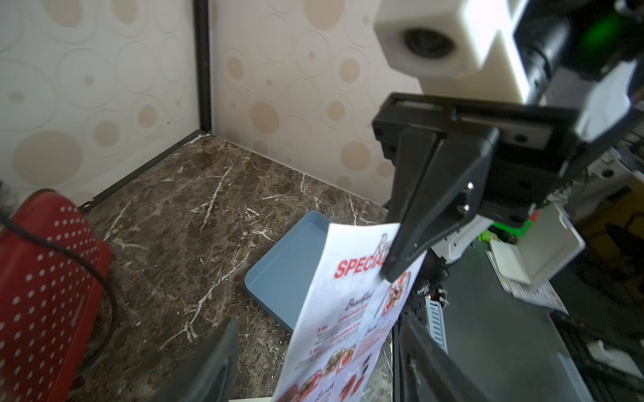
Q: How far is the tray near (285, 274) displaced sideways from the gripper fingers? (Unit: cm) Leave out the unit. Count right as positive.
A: -7.6
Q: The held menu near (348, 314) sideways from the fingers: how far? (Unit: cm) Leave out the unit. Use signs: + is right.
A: 1.5
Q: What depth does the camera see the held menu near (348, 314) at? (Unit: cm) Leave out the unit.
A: 11.9
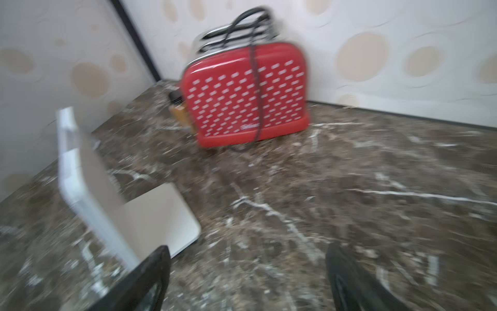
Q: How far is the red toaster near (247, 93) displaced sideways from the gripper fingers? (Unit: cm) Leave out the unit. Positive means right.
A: -0.2
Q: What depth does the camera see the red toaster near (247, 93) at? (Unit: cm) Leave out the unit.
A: 32.9
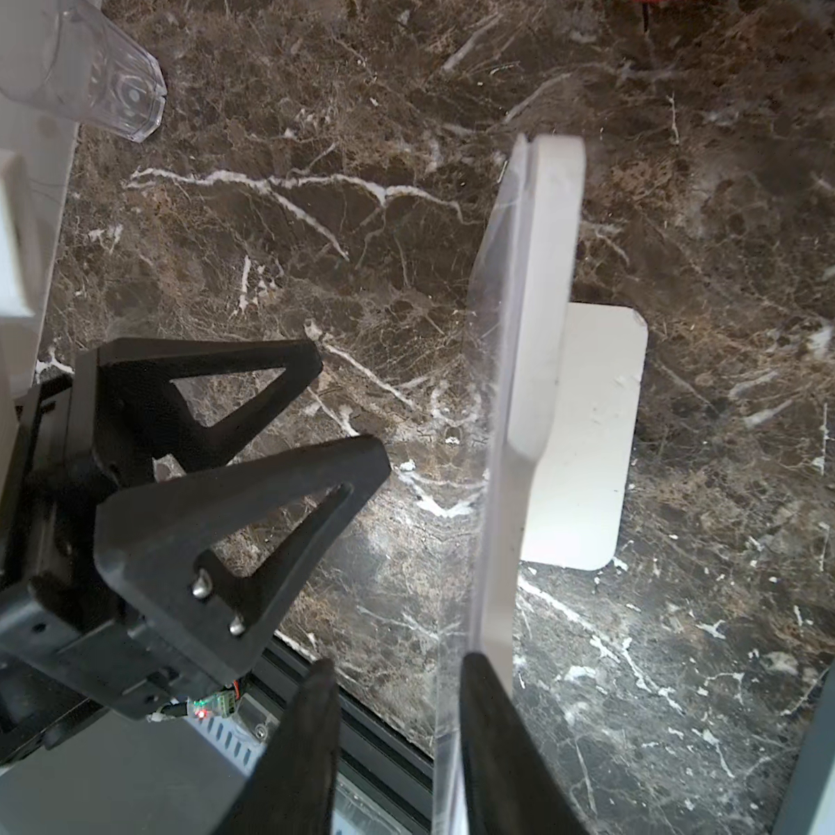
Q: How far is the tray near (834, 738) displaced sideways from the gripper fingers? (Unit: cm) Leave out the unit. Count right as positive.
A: 20.8
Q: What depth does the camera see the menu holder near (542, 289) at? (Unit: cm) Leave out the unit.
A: 9.0
